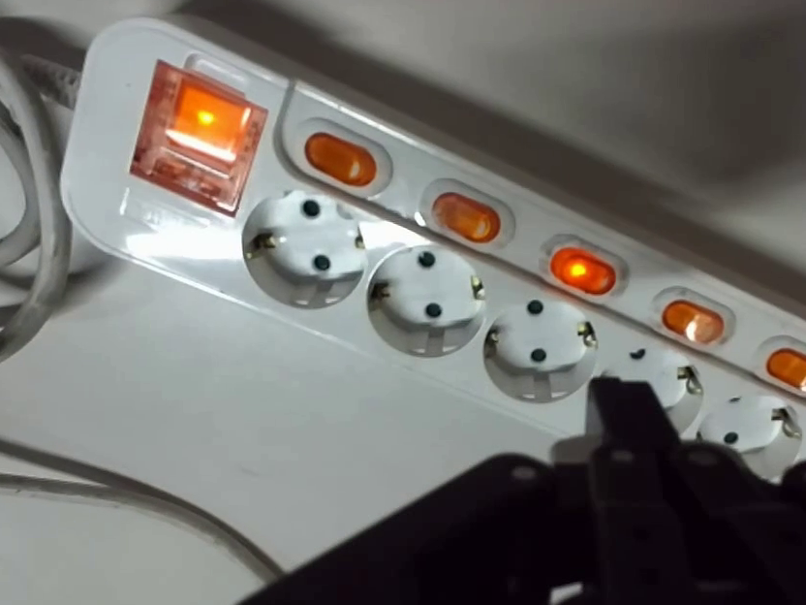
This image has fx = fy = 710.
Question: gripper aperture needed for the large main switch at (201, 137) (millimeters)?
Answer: approximately 33 mm

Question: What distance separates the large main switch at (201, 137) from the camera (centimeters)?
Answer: approximately 21.2 cm

